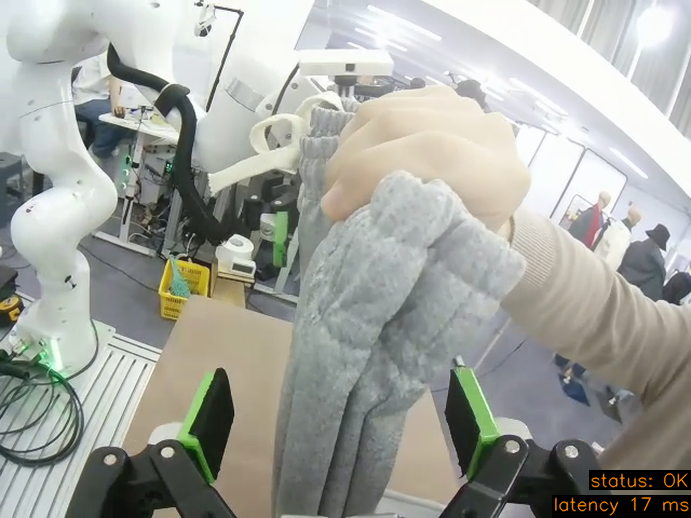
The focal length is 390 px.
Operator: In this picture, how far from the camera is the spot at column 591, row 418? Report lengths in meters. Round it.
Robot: 2.6
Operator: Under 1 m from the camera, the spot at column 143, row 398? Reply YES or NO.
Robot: YES.
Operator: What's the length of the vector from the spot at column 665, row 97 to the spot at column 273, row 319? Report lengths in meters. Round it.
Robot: 5.6
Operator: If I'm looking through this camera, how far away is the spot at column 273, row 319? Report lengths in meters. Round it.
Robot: 0.9
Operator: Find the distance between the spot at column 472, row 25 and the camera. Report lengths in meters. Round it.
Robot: 3.5
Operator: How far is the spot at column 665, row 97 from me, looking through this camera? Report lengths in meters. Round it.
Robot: 3.5
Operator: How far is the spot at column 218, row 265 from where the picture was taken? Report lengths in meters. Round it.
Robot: 2.0
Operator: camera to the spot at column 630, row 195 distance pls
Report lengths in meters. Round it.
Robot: 5.3
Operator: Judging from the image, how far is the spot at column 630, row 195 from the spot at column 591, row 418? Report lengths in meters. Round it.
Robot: 4.5
